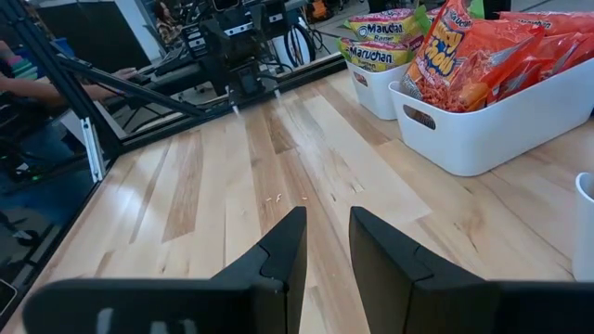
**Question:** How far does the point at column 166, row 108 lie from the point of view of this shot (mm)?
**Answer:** 765 mm

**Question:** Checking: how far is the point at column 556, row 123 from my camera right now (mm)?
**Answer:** 313 mm

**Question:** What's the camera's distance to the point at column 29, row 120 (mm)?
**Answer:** 893 mm

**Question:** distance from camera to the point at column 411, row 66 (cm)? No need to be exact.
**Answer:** 37 cm

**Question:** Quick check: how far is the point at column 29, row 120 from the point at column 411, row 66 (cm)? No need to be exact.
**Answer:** 109 cm

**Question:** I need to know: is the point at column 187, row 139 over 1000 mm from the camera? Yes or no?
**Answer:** no

